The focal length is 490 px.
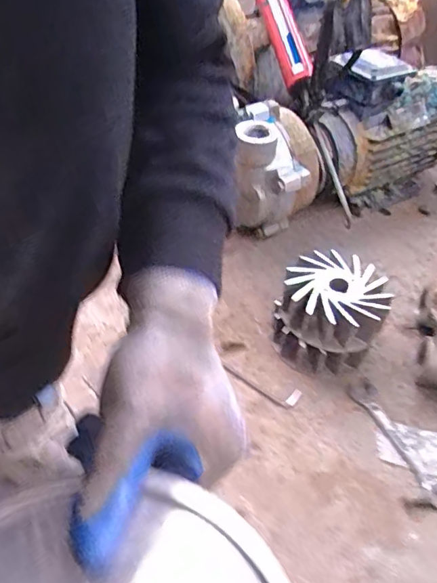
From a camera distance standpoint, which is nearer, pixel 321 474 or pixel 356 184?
pixel 321 474

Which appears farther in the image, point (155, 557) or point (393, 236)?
point (393, 236)

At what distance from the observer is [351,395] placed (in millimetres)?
637

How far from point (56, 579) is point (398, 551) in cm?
41.7

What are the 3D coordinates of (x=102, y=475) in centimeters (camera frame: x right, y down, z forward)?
(-5.5, 8.8, 23.4)

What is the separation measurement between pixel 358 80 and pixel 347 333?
1.415ft

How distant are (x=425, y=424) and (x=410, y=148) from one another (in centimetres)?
46.8

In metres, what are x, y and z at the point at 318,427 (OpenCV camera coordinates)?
(0.122, 0.167, 0.606)

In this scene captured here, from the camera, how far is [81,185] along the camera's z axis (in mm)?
303

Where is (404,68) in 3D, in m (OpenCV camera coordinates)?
(0.282, -0.337, 0.739)

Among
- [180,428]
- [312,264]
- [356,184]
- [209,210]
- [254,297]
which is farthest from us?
[356,184]

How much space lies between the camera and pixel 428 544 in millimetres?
521

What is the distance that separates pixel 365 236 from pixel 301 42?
344 mm

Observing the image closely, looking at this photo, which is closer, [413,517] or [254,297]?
[413,517]

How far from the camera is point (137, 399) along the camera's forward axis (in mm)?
254

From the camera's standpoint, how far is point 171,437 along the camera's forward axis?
25.6 centimetres

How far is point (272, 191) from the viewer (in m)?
0.739

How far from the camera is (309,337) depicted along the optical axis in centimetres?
62.9

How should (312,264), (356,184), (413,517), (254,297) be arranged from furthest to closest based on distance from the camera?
1. (356,184)
2. (254,297)
3. (312,264)
4. (413,517)

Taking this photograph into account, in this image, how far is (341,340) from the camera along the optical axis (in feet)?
2.013

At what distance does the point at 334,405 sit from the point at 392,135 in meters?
0.469

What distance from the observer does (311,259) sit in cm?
66.6

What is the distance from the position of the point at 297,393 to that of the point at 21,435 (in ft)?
1.123
